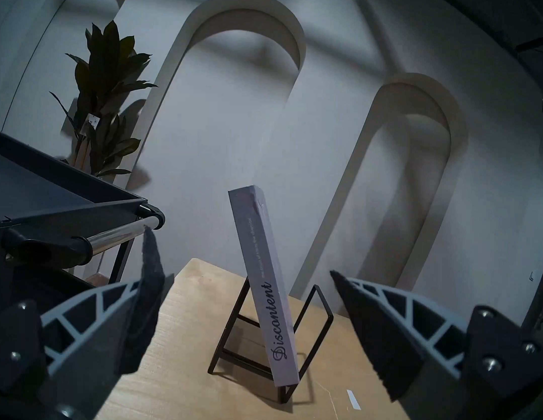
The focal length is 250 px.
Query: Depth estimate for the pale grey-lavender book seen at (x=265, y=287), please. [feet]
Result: roughly 0.9 ft
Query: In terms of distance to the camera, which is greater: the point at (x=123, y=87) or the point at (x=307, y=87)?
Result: the point at (x=307, y=87)
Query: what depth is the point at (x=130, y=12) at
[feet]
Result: roughly 4.3 ft
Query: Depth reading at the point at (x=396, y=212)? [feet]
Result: roughly 5.8 ft
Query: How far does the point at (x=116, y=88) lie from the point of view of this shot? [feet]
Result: roughly 4.0 ft
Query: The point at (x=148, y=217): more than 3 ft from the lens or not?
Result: no
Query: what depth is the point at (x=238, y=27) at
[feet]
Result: roughly 5.1 ft
